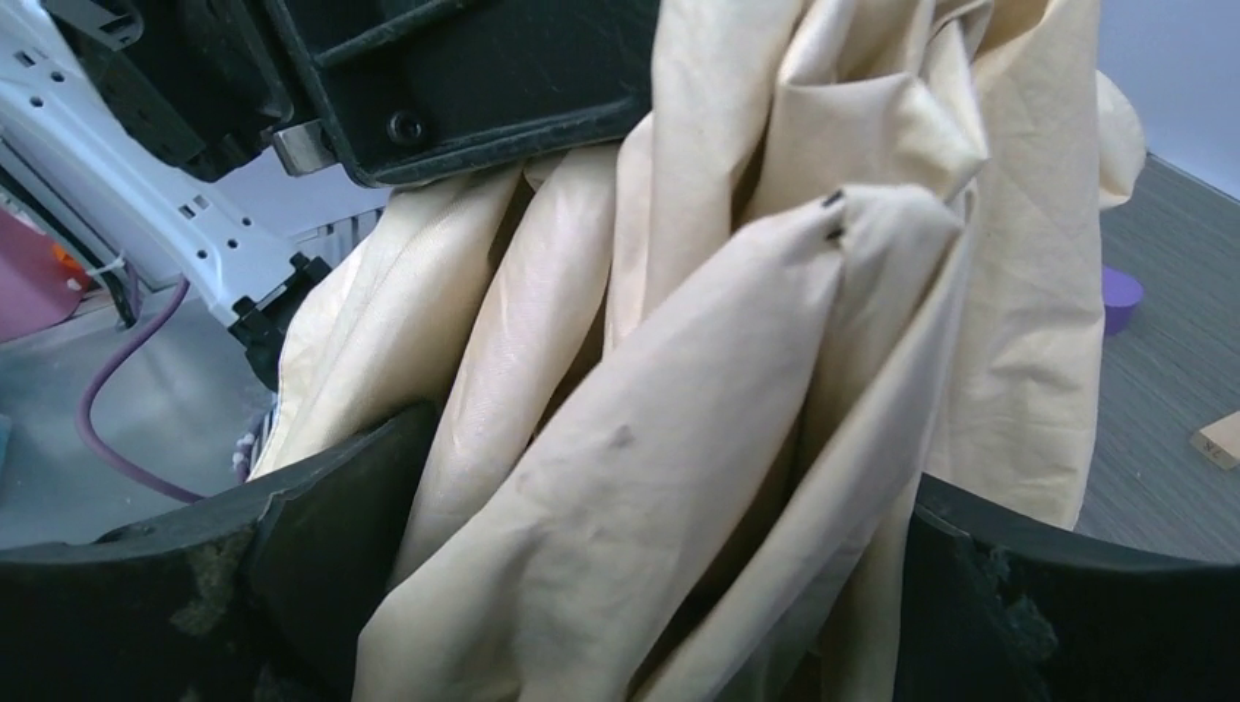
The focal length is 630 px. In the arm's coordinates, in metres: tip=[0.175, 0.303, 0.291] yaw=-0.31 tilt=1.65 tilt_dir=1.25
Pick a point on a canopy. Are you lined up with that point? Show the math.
Canopy: pixel (702, 439)
Going straight down, the gripper lands at: (610, 424)
Offset right in the image ≈ 0.022 m
Offset up in the image ≈ -0.048 m
Image right, in the arm's axes = (cos(yaw), sin(yaw)) = (cos(-0.31), sin(-0.31)) = (0.952, -0.305)
Image up, in the arm's axes = (-sin(yaw), cos(yaw)) = (0.305, 0.952)
Move = offset right × image right + offset up × image up = 0.022 × (0.952, -0.305) + (-0.048) × (0.305, 0.952) = (0.006, -0.052) m
Target = tip + move = (0.175, 0.303) + (0.006, -0.052) = (0.181, 0.251) m
Length of the move = √(0.006² + (-0.052)²) = 0.052 m
Lined up (within 0.02 m)? 0.052 ≥ 0.02, so no
